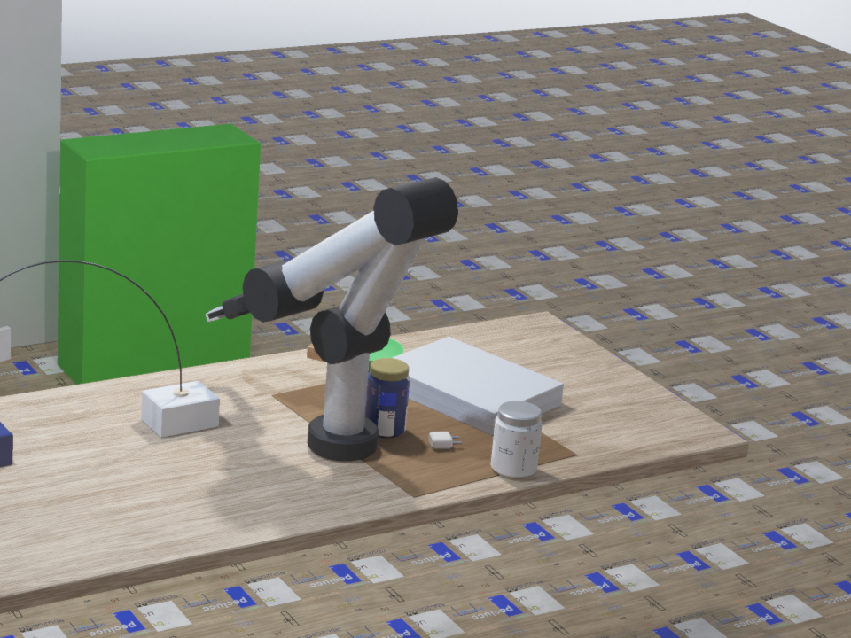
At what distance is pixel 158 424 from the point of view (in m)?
3.244

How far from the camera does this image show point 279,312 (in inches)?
123.32

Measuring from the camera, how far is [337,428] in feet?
10.559

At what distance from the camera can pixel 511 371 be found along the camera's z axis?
348.6 centimetres

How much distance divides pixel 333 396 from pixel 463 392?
0.276 m

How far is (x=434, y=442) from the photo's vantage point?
327.2 centimetres

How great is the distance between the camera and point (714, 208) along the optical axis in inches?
268.68

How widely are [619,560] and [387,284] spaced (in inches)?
65.05

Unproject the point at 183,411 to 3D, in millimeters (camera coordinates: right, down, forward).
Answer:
(-377, 144, 3247)

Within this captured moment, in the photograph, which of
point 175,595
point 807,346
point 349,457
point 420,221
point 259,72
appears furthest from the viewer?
point 259,72

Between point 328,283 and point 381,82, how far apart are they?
4.842 meters

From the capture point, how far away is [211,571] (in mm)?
4367

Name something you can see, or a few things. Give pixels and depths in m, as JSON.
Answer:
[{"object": "box", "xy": [473, 383], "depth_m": 3.430}]

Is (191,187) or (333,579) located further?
(191,187)

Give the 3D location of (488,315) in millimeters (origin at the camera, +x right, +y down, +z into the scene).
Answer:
(176, -9, 5807)

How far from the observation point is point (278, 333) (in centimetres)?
557.2

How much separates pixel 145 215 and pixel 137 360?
1.249 feet

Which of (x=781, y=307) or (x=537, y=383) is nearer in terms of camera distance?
(x=537, y=383)
